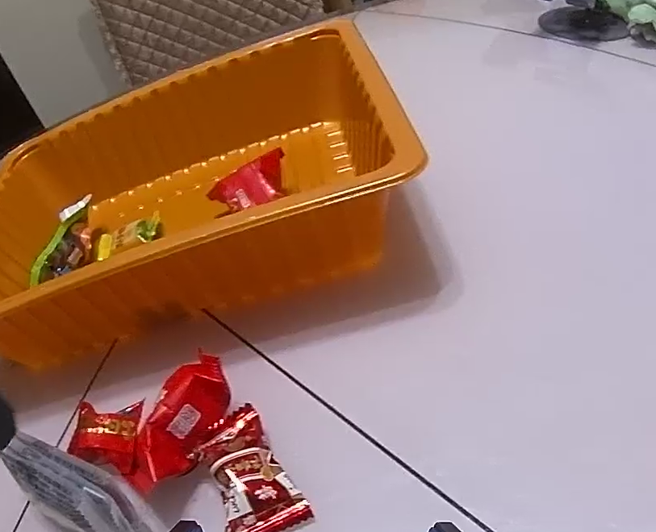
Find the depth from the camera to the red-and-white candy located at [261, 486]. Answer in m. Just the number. 0.22
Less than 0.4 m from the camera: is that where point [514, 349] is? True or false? true
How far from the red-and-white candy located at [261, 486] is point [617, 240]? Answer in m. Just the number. 0.21
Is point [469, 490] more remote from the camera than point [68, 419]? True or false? false
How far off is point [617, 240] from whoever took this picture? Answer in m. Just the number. 0.28
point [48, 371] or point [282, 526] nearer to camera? point [282, 526]
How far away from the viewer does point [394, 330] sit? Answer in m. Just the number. 0.27
